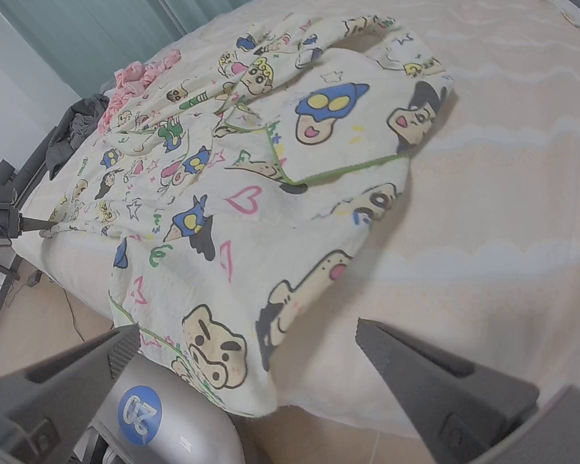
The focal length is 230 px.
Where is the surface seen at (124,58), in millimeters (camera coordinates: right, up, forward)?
(-1344, 1480, 1314)

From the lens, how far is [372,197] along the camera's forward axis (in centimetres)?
11.8

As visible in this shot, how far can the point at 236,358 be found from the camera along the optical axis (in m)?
0.109

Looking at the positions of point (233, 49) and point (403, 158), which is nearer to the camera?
point (403, 158)

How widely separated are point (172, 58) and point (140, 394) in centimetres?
93.0

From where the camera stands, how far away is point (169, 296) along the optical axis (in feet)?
0.452

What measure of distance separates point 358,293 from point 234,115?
0.595 feet

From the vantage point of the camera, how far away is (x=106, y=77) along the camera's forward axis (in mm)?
1460

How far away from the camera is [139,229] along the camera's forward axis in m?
0.178

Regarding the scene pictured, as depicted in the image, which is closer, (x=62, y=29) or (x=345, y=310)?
(x=345, y=310)

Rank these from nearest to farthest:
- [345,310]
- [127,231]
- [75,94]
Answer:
[345,310]
[127,231]
[75,94]

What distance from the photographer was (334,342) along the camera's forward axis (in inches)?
4.21

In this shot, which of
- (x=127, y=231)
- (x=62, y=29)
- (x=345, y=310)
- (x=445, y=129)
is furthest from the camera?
(x=62, y=29)

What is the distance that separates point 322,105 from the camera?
14.2cm

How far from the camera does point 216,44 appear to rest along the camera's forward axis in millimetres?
442

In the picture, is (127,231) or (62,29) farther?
(62,29)

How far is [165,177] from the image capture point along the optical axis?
0.696 feet

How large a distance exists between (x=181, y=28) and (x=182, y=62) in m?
1.209

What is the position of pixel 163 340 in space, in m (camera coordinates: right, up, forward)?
(-0.084, -0.077, 0.137)

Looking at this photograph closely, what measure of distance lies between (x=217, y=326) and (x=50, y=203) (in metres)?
0.658

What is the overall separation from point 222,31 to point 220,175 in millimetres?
773

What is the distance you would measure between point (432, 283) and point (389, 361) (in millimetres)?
45

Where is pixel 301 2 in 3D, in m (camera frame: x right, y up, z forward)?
(0.062, 0.588, 0.441)
